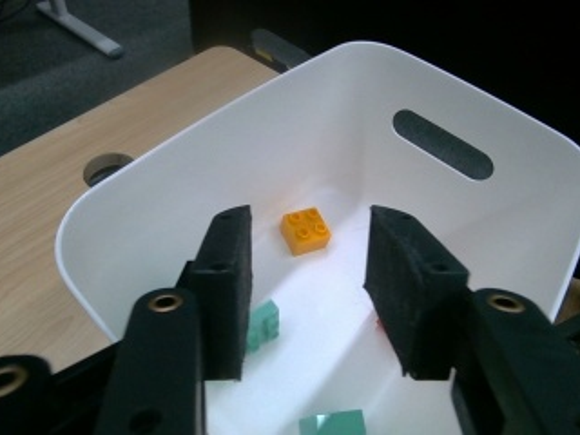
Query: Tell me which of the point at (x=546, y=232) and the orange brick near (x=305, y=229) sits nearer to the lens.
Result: the point at (x=546, y=232)
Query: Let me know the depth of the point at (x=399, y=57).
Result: 11.0 inches
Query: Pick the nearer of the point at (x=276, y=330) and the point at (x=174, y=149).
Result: the point at (x=174, y=149)
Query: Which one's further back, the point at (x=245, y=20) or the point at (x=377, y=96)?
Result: the point at (x=245, y=20)
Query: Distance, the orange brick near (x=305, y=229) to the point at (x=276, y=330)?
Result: 3.4 inches
